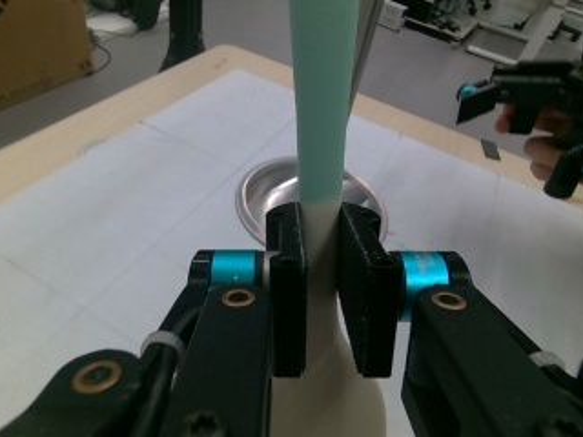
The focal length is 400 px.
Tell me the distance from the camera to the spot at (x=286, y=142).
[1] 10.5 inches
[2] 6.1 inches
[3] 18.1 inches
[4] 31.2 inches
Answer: [3] 18.1 inches
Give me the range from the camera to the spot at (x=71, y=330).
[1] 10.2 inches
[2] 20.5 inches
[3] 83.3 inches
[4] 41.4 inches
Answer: [1] 10.2 inches
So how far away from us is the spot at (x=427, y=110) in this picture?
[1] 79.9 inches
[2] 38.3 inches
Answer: [1] 79.9 inches
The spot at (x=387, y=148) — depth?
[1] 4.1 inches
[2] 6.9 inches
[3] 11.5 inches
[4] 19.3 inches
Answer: [4] 19.3 inches
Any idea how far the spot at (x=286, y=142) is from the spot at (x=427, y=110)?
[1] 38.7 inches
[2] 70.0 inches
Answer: [2] 70.0 inches
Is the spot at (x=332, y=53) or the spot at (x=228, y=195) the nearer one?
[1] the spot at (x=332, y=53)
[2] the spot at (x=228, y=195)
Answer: [1] the spot at (x=332, y=53)
